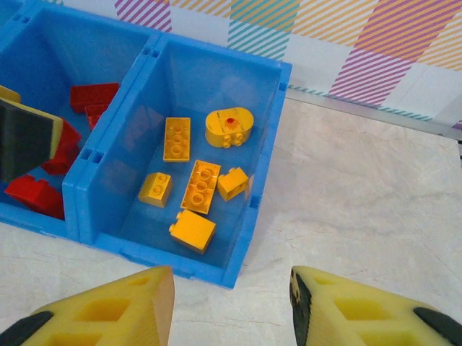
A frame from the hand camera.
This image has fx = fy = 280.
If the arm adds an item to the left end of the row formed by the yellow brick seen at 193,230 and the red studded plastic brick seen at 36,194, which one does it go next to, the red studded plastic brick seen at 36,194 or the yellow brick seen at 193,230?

The red studded plastic brick

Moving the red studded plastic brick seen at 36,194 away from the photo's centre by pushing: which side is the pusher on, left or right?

Right

